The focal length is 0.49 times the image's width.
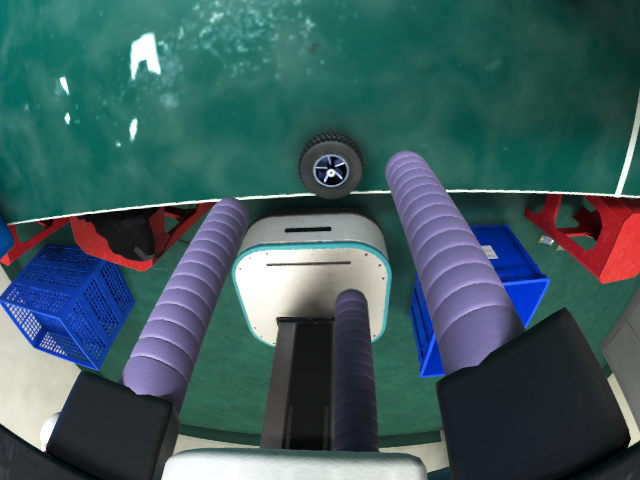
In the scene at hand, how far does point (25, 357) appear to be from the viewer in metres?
1.324

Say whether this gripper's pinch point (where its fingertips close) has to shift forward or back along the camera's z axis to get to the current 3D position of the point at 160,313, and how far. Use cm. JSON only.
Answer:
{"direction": "back", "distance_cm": 6.7}

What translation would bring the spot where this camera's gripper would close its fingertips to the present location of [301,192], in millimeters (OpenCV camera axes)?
(-17, -29, 84)

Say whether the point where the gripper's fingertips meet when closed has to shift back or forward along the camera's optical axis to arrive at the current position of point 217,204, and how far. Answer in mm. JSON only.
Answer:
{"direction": "back", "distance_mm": 18}

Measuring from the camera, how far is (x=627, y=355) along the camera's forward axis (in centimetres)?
131.8

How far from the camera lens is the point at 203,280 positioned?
89 mm

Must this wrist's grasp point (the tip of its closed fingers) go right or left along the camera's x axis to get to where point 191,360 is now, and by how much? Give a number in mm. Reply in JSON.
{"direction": "left", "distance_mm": 37}

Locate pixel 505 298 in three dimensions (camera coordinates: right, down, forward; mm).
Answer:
(34, 11, 50)

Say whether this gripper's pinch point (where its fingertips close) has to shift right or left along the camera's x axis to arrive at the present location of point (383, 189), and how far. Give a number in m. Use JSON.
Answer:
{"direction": "right", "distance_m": 0.042}

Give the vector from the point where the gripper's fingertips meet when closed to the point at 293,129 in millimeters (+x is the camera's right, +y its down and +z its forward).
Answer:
(-21, -68, 57)

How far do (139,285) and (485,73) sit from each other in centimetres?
160.7

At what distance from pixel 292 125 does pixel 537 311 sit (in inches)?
69.43

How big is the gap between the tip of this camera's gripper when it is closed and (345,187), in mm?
64

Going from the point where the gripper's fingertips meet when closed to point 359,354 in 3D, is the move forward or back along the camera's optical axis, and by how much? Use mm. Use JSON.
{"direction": "back", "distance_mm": 18}

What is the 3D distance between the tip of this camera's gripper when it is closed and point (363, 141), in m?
0.089

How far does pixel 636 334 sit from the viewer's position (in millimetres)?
1264

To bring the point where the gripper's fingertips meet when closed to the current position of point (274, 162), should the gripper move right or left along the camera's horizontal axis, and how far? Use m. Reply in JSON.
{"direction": "left", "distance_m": 0.036}

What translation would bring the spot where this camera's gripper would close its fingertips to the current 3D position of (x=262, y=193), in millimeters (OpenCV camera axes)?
(-46, -29, 85)

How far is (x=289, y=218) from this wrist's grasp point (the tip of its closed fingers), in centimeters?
86.0

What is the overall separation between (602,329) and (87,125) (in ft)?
8.881
